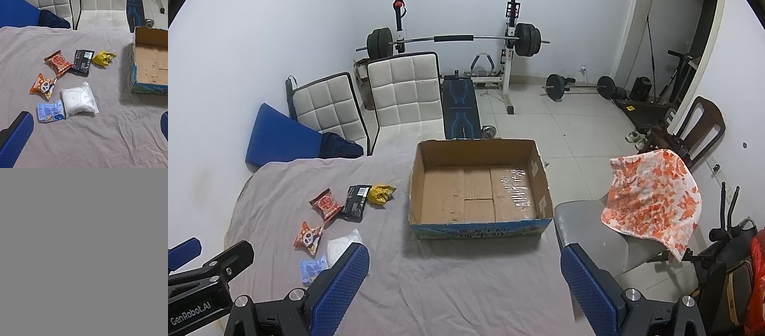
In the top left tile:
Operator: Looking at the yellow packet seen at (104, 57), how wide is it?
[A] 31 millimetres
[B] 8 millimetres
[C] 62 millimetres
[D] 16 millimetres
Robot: [C]
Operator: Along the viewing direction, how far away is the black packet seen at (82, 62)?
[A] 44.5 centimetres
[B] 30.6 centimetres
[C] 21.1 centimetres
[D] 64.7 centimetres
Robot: [D]
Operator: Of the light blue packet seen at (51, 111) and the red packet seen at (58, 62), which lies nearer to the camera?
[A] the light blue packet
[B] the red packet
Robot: [A]
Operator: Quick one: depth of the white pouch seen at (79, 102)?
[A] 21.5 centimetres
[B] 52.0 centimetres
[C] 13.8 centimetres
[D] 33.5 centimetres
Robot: [B]
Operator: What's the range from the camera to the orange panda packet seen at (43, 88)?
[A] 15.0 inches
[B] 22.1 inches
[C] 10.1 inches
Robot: [B]
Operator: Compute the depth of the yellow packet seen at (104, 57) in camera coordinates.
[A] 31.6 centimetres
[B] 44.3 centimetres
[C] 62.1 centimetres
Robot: [C]
